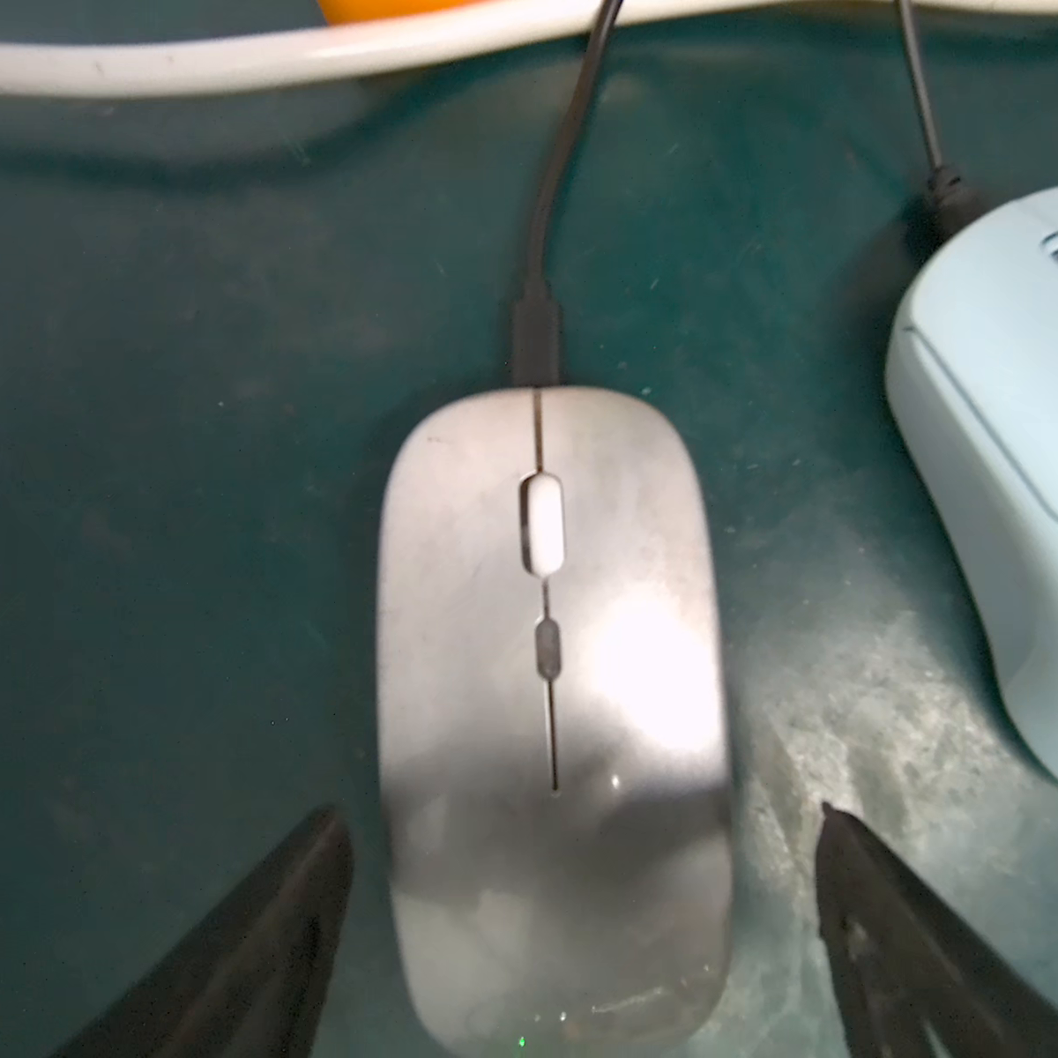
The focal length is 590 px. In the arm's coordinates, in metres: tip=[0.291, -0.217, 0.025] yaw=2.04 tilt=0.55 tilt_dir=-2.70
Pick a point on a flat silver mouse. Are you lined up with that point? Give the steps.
Flat silver mouse: at (547, 685)
Spot straight below the gripper: (581, 848)
Error right in the image ≈ -0.005 m
Error up in the image ≈ 0.026 m
Image right, in the arm's axes = (cos(yaw), sin(yaw)) = (cos(2.04), sin(2.04)) = (-0.452, 0.892)
Image up, in the arm's axes = (-sin(yaw), cos(yaw)) = (-0.892, -0.452)
Move = error right × image right + error up × image up = -0.005 × (-0.452, 0.892) + 0.026 × (-0.892, -0.452) = (-0.021, -0.016) m
Target = tip + move = (0.291, -0.217) + (-0.021, -0.016) = (0.270, -0.233) m
Distance to move = √((-0.021)² + (-0.016)²) = 0.026 m
Lined up (within 0.02 m)? 0.026 ≥ 0.02, so no
